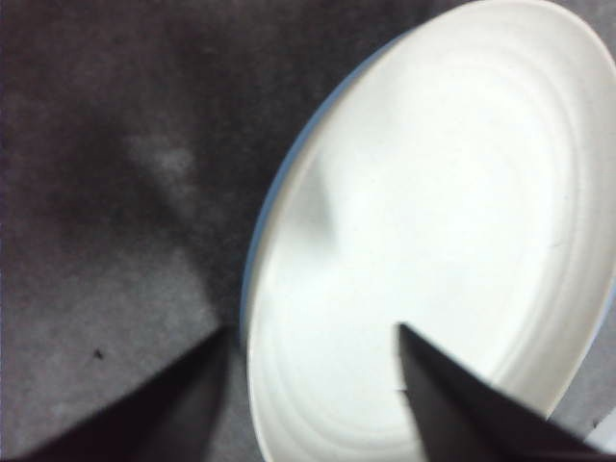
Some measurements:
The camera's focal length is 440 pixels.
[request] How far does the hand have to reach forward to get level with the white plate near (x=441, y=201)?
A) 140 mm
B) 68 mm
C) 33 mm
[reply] B) 68 mm
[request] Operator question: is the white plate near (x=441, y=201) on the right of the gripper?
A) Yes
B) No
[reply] A) Yes
